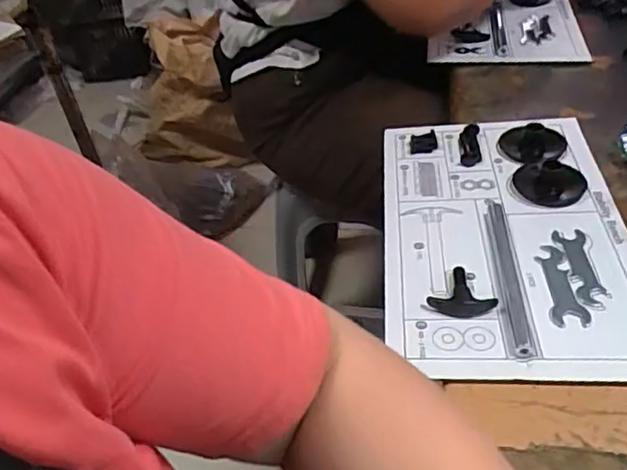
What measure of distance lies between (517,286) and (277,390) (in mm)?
322

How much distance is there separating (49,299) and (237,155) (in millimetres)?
1933

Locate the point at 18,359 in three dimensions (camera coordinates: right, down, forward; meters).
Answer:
(-0.088, 0.037, 0.175)

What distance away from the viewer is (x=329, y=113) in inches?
36.42

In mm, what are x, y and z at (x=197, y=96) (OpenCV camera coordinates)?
(-408, -485, 2061)

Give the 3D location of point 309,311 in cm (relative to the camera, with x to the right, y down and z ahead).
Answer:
(-0.2, 3.9, 30.0)

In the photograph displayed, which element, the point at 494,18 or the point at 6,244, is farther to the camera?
the point at 494,18

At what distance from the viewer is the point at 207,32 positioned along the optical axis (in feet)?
6.673

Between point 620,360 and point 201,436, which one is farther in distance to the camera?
point 620,360

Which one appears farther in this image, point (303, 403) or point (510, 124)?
point (510, 124)

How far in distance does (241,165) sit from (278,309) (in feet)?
6.075

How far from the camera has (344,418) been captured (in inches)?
10.89

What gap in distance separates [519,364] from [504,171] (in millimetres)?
260

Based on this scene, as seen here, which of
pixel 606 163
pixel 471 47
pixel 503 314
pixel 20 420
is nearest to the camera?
pixel 20 420

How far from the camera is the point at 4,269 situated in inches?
6.95

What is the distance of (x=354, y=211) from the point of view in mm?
1050

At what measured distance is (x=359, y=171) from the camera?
0.908 metres

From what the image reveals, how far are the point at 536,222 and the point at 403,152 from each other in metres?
0.188

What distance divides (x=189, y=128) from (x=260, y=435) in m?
2.045

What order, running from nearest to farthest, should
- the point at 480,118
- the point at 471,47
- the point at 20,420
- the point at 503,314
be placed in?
the point at 20,420
the point at 503,314
the point at 480,118
the point at 471,47

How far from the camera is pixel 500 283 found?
51.9cm

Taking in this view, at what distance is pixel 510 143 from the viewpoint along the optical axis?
688 millimetres

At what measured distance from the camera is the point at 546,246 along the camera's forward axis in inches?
21.63
